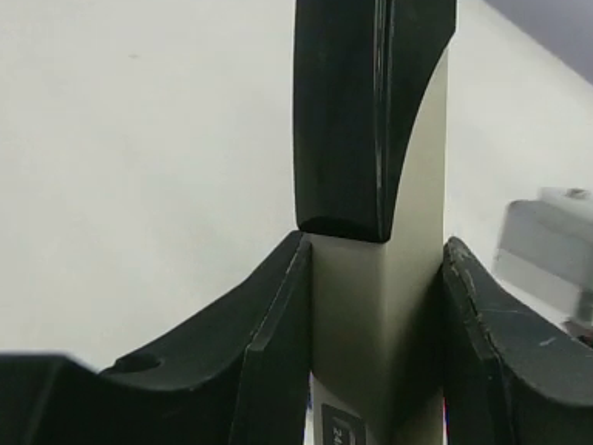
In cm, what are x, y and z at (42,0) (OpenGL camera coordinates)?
(-23.8, 21.0, -58.3)

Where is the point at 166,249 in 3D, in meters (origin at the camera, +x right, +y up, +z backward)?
(-0.094, -0.019, -0.461)

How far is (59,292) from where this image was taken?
427 mm

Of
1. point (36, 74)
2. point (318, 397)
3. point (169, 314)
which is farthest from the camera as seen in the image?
point (36, 74)

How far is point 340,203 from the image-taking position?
116 mm

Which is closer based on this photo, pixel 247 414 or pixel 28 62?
pixel 247 414

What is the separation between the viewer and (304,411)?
13.0 centimetres

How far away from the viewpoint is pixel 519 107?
642 mm

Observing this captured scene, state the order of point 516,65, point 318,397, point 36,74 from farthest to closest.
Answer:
point 516,65 → point 36,74 → point 318,397

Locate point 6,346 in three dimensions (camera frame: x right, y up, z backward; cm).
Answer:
(-17.7, -7.6, -40.2)

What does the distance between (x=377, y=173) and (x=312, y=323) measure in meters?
0.037

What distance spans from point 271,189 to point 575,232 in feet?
1.200

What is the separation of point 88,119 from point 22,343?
7.65 inches

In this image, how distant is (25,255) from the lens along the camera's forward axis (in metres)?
0.438

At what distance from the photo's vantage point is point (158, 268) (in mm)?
451

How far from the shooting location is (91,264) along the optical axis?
44.3 cm

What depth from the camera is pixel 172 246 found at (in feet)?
1.518

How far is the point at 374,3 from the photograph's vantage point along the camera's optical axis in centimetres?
10.5

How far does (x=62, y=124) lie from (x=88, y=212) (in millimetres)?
90

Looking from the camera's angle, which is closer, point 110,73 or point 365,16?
point 365,16

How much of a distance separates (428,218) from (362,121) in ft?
0.079

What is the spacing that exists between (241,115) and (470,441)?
0.482 m
